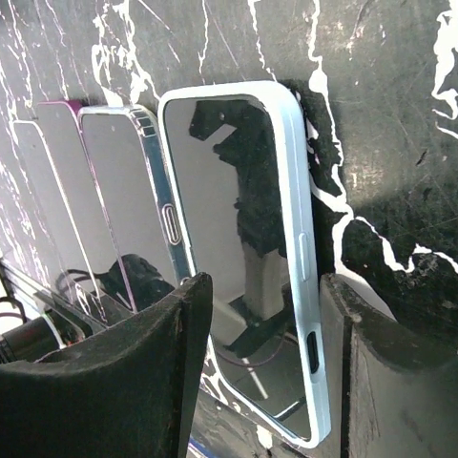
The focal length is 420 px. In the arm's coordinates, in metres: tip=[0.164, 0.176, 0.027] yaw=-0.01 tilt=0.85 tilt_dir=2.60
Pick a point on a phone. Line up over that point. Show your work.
Phone: at (233, 124)
Going straight down, the gripper lands at: (276, 275)
Gap right in the picture ≈ -0.022 m
Gap up in the picture ≈ 0.053 m
Picture right, in the arm's axes = (cos(yaw), sin(yaw)) = (cos(-0.01), sin(-0.01)) = (1.000, -0.010)
Picture up, in the arm's axes = (-sin(yaw), cos(yaw)) = (0.010, 1.000)
Move = gap right · picture right + gap up · picture up = -0.022 · (1.000, -0.010) + 0.053 · (0.010, 1.000) = (-0.021, 0.053) m
Target = tip + move = (0.164, 0.176) + (-0.021, 0.053) = (0.143, 0.229) m
Length of the move = √((-0.021)² + 0.053²) = 0.057 m
Lined up already (within 0.02 m)? 0.057 ≥ 0.02, so no
